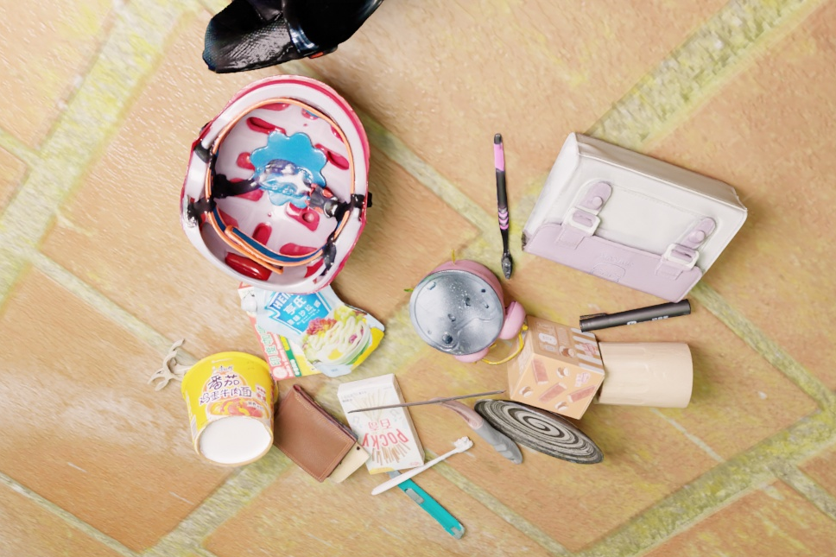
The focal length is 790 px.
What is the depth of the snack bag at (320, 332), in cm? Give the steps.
Endpoints: (254, 326), (385, 327)
True size ≈ 17.1 cm
Size in pixels = √((385 − 254)² + (327 − 326)²) = 131 px
Distance = focal length × true size ÷ size in pixels = 790 × 17.1 ÷ 131 = 103.1 cm
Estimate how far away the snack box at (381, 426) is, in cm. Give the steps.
Endpoints: (363, 379), (398, 470)
True size ≈ 14.2 cm
Size in pixels = √((398 − 363)² + (470 − 379)²) = 97 px
Distance = focal length × true size ÷ size in pixels = 790 × 14.2 ÷ 97 = 115.6 cm
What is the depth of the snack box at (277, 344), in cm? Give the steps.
Endpoints: (240, 284), (305, 376)
True size ≈ 15.6 cm
Size in pixels = √((305 − 240)² + (376 − 284)²) = 113 px
Distance = focal length × true size ÷ size in pixels = 790 × 15.6 ÷ 113 = 109.1 cm
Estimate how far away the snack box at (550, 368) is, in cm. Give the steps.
Endpoints: (507, 365), (597, 393)
True size ≈ 12.0 cm
Size in pixels = √((597 − 507)² + (393 − 365)²) = 94 px
Distance = focal length × true size ÷ size in pixels = 790 × 12.0 ÷ 94 = 100.9 cm
